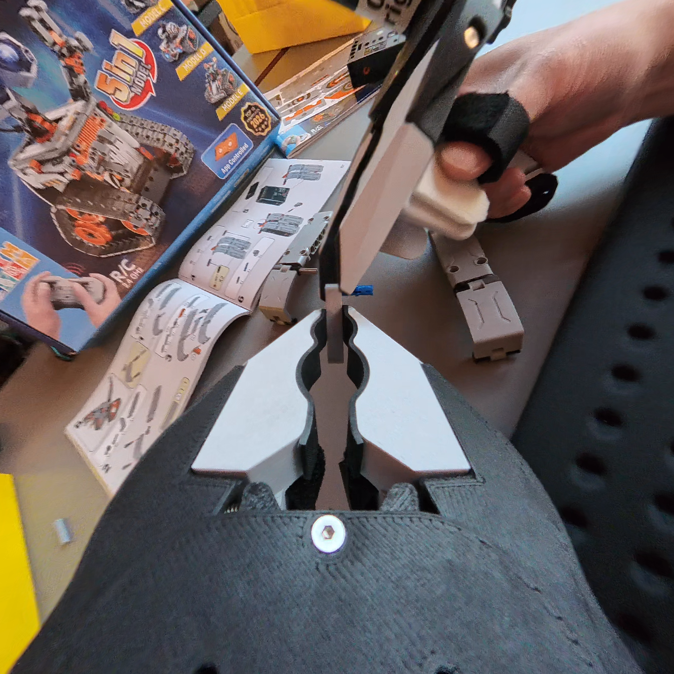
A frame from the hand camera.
1. What's the distance to pixel (547, 184) from the camera position?
approximately 17.0 centimeters
2. I'd like to know which is nearer the camera: the open booklet near (189, 328) or the thin grey strip near (334, 328).
the thin grey strip
3. What distance separates the grey table near (421, 323) from the camera?
approximately 18.9 centimeters
4. Which is the more distant of pixel (657, 645) and pixel (203, 227)?
pixel (203, 227)
